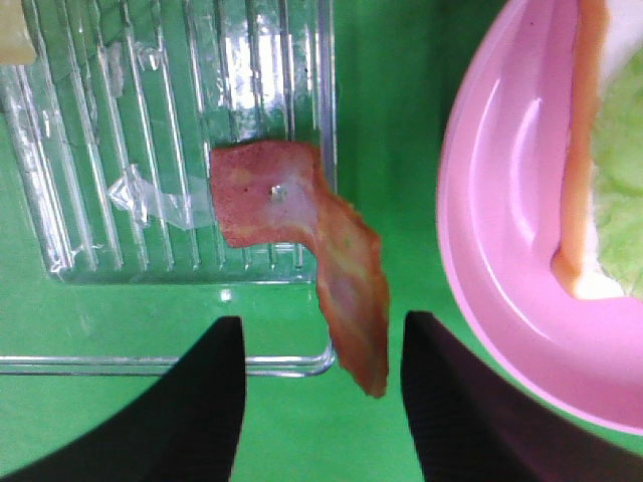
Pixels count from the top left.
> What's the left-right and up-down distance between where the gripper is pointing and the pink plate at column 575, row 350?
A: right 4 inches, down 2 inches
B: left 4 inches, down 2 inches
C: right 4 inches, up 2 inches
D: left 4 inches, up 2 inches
A
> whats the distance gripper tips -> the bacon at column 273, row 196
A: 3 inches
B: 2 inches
A
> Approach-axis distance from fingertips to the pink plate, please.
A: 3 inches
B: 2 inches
A
